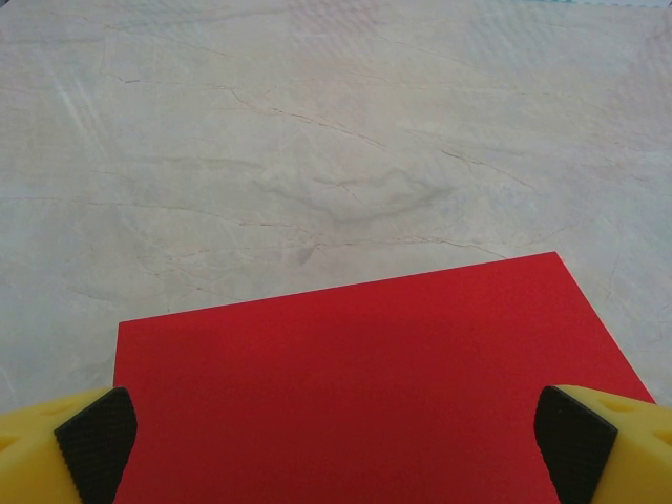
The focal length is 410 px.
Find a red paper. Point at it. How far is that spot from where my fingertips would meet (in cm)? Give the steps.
Where the fingertips would meet: pixel (333, 409), depth: about 9.3 cm
Red paper: pixel (389, 391), depth: about 14.7 cm
Forward = object depth - fingertip depth = 14.7 - 9.3 = 5.4 cm
Right of the fingertips: about 2.0 cm
Down from the fingertips: about 1.4 cm
Distance = sqrt(forward^2 + right^2 + down^2) = sqrt(5.4^2 + 2.0^2 + 1.4^2) = 5.9 cm
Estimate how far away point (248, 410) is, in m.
0.142
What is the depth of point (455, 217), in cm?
19.9
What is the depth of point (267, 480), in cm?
12.9
